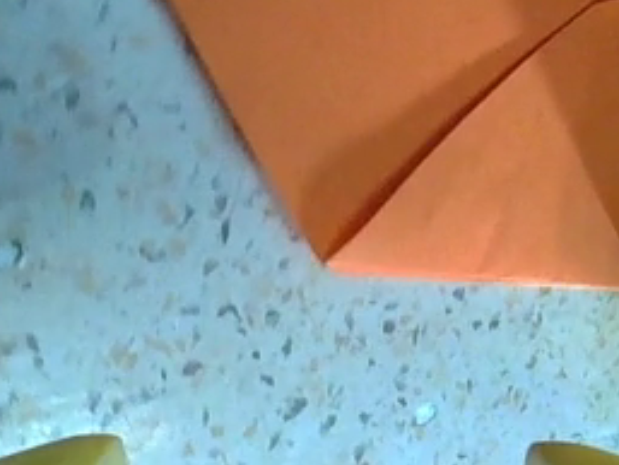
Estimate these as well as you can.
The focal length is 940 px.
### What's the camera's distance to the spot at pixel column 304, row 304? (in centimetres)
13.6 cm

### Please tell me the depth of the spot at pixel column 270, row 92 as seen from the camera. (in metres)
0.123 m

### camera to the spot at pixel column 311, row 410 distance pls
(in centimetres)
14.2 cm

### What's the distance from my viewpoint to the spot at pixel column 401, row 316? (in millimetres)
151 mm

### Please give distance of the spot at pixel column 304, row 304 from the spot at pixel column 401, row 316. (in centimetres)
2.1 cm

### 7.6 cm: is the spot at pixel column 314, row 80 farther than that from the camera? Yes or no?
yes

